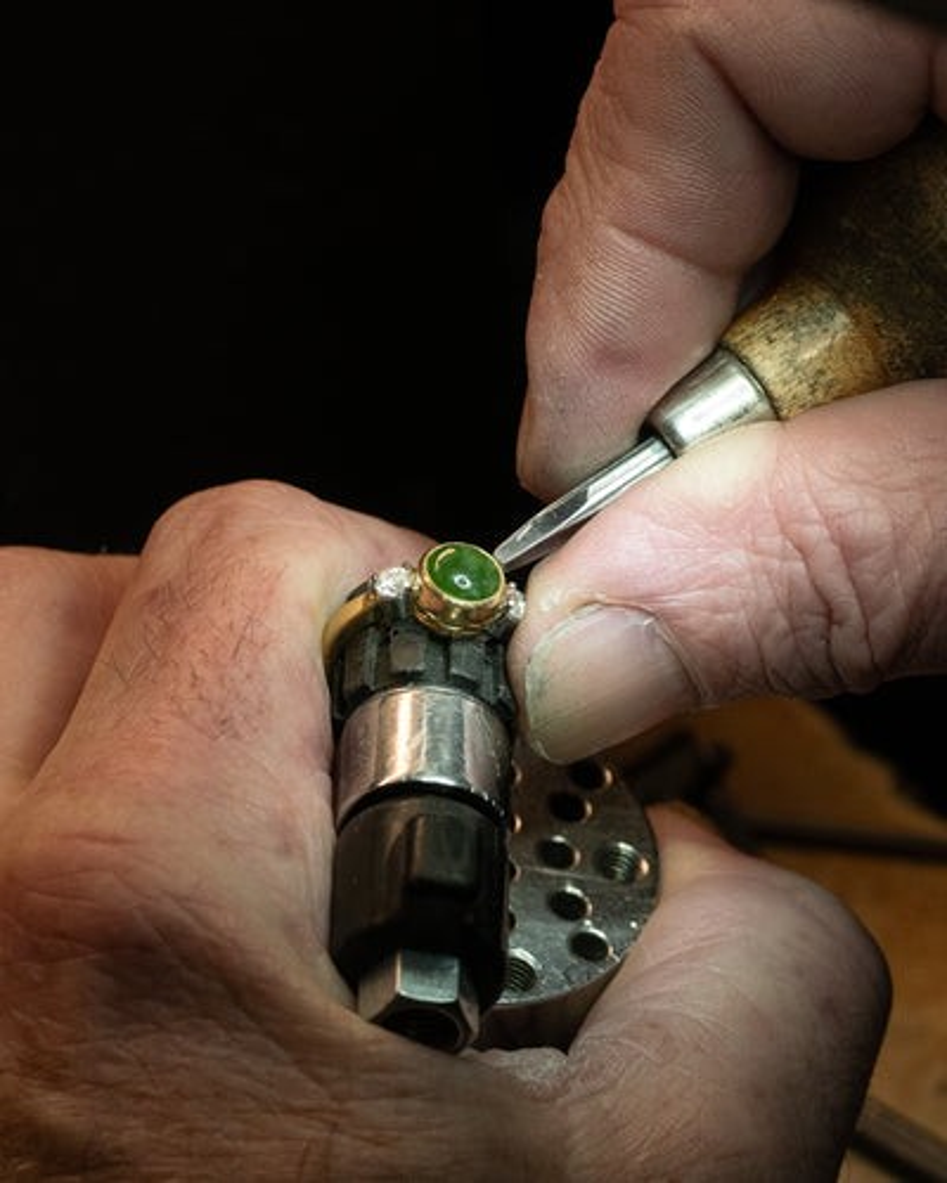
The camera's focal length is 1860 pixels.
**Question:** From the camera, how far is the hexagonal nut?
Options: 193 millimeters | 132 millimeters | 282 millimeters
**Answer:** 193 millimeters

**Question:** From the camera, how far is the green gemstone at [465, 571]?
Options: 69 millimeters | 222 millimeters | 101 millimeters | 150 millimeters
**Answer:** 222 millimeters

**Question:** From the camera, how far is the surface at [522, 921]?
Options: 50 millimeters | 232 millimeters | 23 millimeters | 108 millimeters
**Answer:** 232 millimeters

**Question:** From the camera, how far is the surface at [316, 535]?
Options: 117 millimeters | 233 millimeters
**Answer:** 233 millimeters

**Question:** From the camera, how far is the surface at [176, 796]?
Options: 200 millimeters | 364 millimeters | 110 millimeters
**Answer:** 200 millimeters

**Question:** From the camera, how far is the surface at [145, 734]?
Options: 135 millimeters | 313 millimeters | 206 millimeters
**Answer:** 206 millimeters

